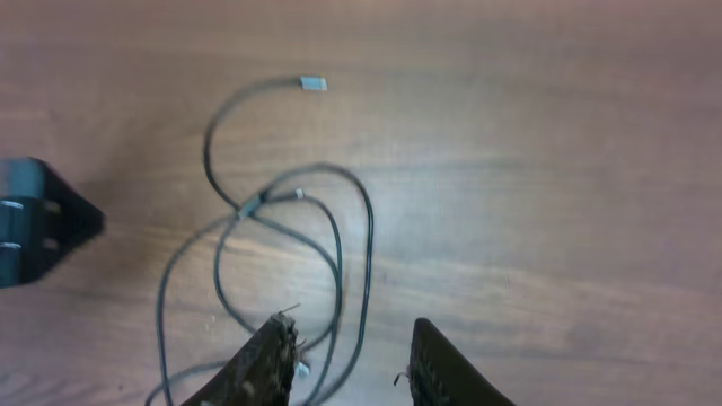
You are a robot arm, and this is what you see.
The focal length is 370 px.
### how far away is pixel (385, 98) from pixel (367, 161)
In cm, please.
7.5 centimeters

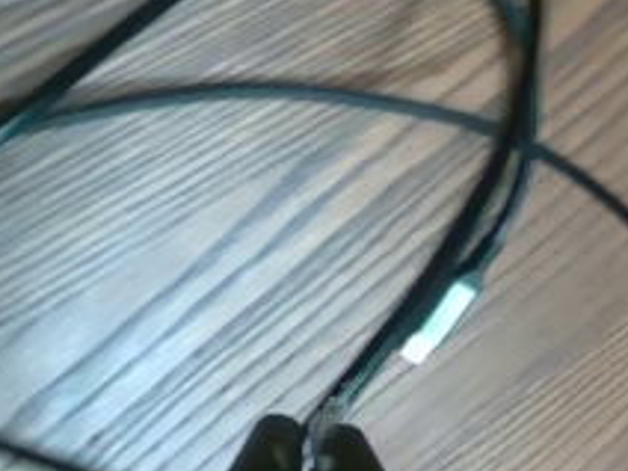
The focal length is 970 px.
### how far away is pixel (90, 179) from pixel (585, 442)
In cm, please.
20.7 centimeters

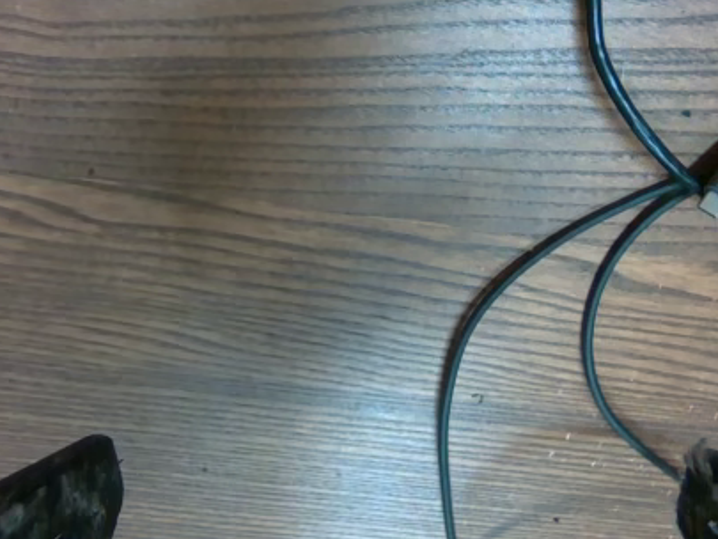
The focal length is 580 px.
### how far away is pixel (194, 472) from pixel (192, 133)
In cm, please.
14.1 centimeters

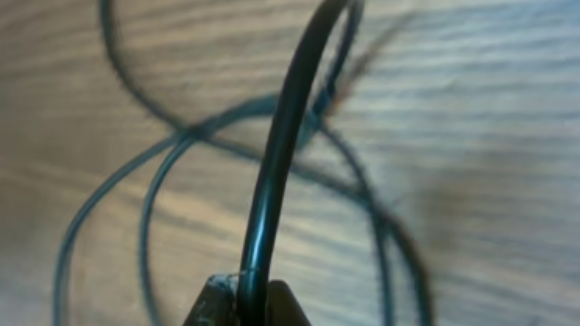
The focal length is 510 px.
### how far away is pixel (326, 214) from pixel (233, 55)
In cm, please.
8.4 centimeters

